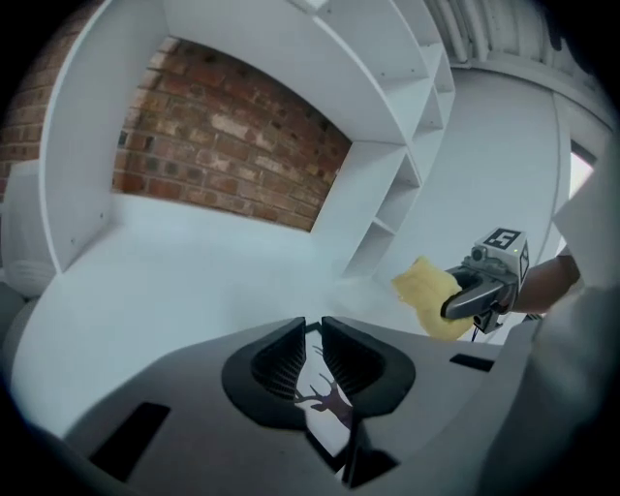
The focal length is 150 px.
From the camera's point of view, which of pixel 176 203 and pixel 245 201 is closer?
pixel 176 203

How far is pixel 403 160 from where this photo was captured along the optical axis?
1.354 feet

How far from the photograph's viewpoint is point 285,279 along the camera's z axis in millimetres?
385

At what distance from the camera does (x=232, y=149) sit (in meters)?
0.374

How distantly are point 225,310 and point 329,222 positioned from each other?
448mm

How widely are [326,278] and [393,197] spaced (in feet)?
1.636

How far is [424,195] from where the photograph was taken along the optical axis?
0.776 m

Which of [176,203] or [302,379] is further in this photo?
[176,203]

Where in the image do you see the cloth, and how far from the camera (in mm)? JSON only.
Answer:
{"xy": [432, 294], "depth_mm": 127}

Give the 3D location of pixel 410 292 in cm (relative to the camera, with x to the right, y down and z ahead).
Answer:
(11.2, 5.1, 14.3)

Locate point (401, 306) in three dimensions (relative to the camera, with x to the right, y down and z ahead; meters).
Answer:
(0.377, 0.250, 0.529)

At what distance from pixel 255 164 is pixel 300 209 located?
271 millimetres

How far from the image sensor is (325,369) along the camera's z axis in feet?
0.620

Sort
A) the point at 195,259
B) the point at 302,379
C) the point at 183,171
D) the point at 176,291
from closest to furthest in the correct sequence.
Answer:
the point at 302,379, the point at 176,291, the point at 195,259, the point at 183,171

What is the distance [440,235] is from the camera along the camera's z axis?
700 mm

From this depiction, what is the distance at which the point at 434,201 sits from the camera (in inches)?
28.76

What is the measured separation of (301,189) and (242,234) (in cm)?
30.5

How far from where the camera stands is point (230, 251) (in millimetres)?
384
